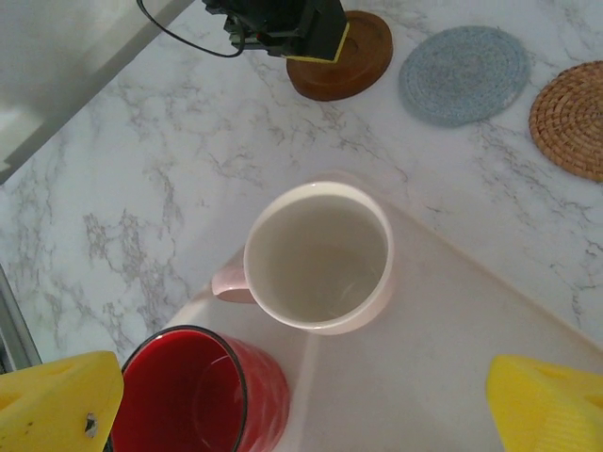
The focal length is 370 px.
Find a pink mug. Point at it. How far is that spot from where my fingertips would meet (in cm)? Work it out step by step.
Where the fingertips would meet: pixel (303, 372), depth ≈ 9.3 cm
Pink mug: pixel (319, 259), depth ≈ 27.5 cm
Ahead = object depth − fingertip depth = 27.5 − 9.3 = 18.2 cm
Right of the fingertips ≈ 1.3 cm
Down from the fingertips ≈ -1.4 cm
Straight-line distance = √(ahead² + right² + down²) = √(18.2² + 1.3² + (-1.4)²) = 18.3 cm
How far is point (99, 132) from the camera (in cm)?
46.1
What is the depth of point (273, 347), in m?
0.286
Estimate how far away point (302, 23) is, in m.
0.273
